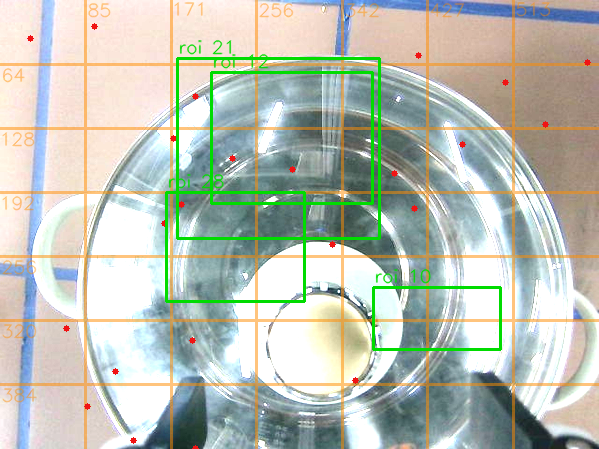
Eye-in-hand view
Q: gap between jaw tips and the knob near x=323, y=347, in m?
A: 0.021
